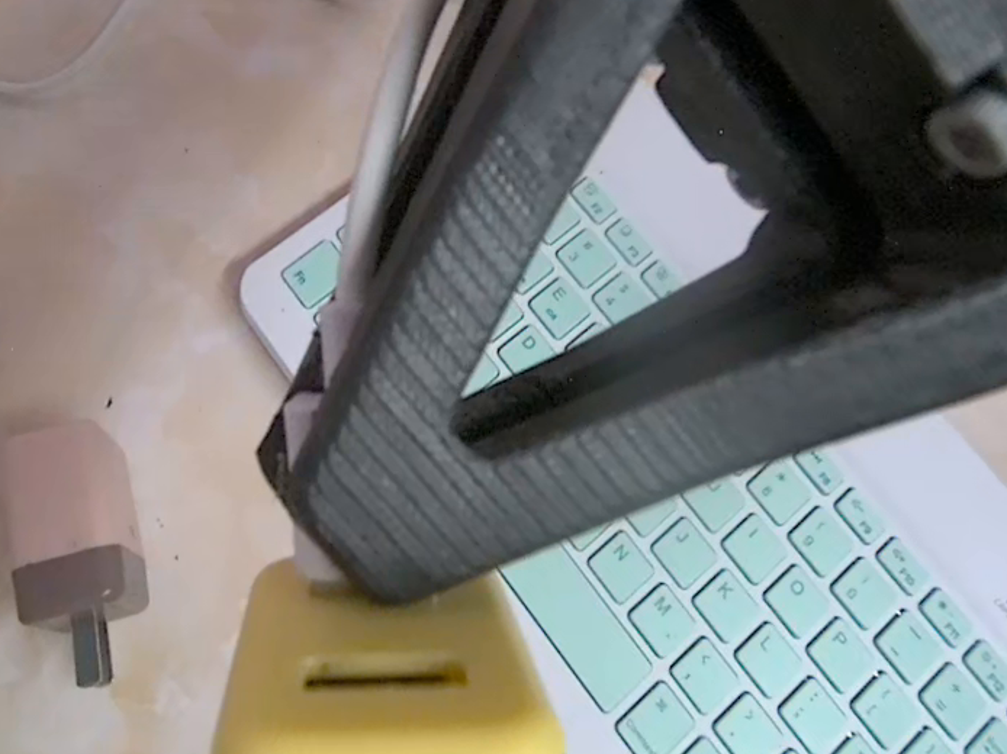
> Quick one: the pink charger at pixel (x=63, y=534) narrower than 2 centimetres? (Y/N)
N
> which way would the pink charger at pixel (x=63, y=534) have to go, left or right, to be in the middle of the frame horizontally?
right
